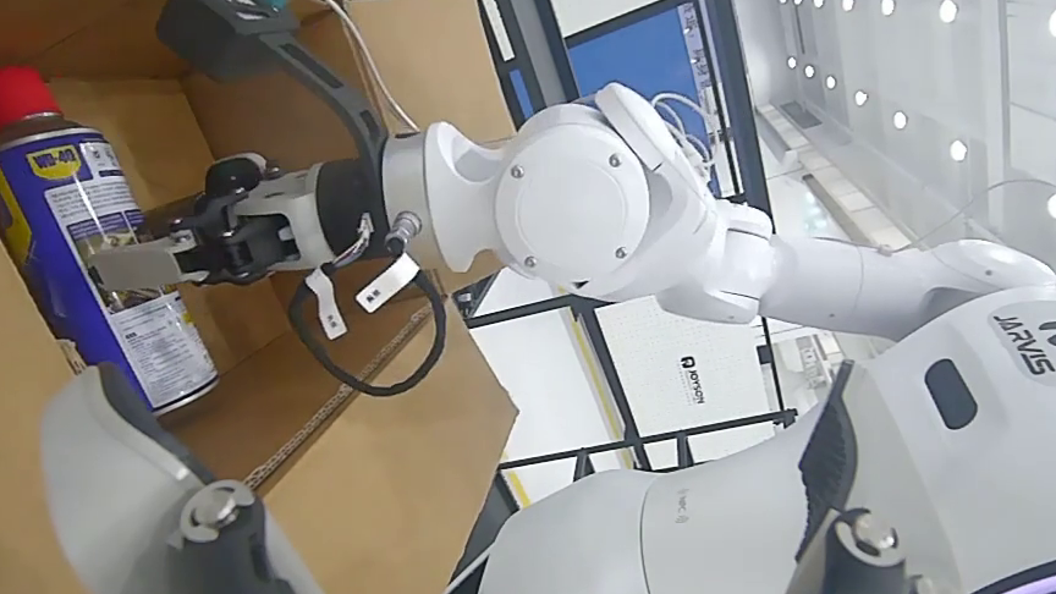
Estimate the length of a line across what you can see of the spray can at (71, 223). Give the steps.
True span ≈ 19.7 cm
Endpoints: (0, 70), (160, 412)
Span in the image = √((160 - 0)² + (412 - 70)²) = 378 px
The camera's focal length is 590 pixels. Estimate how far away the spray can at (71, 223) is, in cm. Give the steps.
Depth = focal length · true span / span in the image = 590 · 19.7 / 378 = 30.7 cm
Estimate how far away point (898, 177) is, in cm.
547.5
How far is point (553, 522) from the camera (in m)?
0.596
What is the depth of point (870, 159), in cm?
570.0
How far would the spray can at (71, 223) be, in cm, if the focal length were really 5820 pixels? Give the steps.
Depth = focal length · true span / span in the image = 5820 · 19.7 / 378 = 303.3 cm
